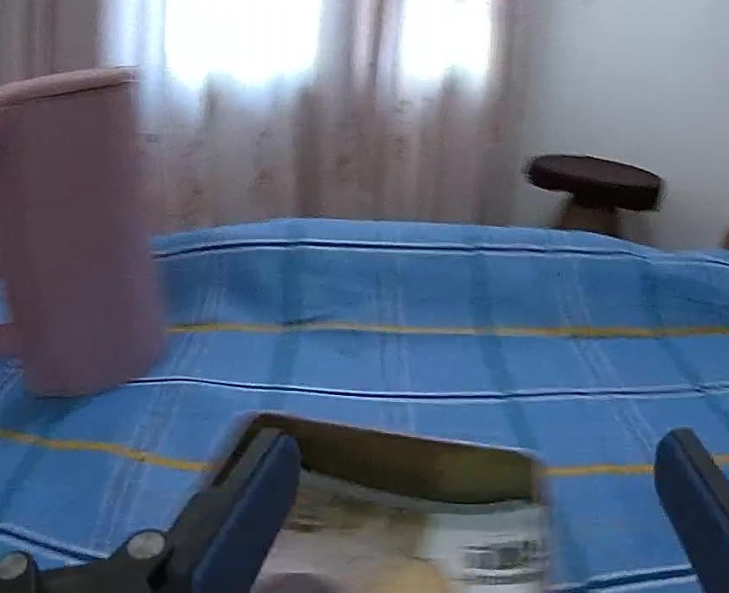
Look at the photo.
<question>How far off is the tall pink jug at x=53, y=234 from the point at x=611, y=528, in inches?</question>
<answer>14.6 inches</answer>
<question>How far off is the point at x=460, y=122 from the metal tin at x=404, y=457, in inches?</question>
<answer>78.9 inches</answer>
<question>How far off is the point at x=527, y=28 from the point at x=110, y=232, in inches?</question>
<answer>94.7 inches</answer>
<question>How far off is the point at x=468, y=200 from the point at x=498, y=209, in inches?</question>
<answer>13.2 inches</answer>
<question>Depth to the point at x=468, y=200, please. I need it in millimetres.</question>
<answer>2177 millimetres</answer>
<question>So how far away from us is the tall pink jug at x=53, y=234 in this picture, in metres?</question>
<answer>0.296 metres</answer>
